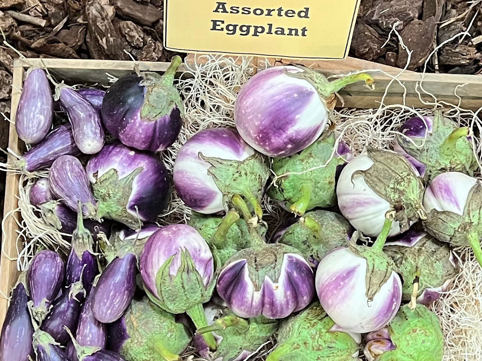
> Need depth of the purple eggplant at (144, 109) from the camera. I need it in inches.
The depth is 32.5 inches.
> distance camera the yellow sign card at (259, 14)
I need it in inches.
I'd say 33.4 inches.
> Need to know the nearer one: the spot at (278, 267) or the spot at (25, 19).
That would be the spot at (278, 267).
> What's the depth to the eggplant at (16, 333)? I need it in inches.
Looks like 32.9 inches.
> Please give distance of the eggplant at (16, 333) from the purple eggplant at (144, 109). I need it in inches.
They're about 9.7 inches apart.
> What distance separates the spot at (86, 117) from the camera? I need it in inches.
About 33.3 inches.
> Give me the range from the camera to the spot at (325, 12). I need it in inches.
Roughly 33.3 inches.
